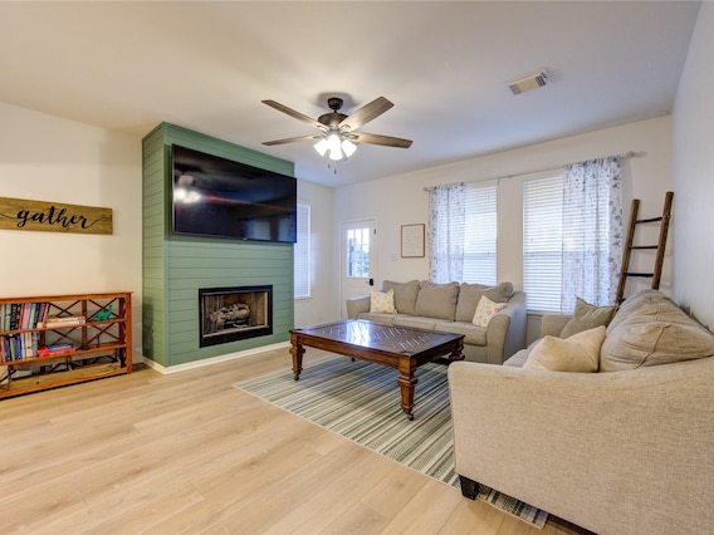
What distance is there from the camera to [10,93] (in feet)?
9.82

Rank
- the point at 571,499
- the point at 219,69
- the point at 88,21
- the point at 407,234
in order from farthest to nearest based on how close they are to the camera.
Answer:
the point at 407,234, the point at 219,69, the point at 88,21, the point at 571,499

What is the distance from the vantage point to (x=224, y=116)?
337 cm

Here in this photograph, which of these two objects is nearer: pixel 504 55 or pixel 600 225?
pixel 504 55

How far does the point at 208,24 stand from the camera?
2097 mm

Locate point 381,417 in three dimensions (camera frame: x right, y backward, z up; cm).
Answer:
(19, -256, -116)

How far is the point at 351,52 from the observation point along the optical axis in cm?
231

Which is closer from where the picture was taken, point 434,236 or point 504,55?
point 504,55

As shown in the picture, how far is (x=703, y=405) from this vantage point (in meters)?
1.11

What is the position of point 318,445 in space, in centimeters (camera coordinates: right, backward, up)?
(-25, -219, -117)

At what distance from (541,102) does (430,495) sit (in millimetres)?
3227

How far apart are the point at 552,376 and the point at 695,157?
6.36 feet

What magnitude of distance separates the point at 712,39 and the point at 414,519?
283 cm

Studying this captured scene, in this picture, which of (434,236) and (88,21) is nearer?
(88,21)

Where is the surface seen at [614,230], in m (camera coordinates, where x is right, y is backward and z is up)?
(2.73, -3.46, 0.39)

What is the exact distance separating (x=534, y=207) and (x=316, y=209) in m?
3.57

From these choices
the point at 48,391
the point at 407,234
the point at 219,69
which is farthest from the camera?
the point at 407,234

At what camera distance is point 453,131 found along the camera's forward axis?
364cm

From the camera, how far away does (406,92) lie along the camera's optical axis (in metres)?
2.84

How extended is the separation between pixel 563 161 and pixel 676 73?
134 centimetres

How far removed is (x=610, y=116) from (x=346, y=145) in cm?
267

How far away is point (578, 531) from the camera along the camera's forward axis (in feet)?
4.79

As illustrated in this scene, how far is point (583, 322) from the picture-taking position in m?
2.61
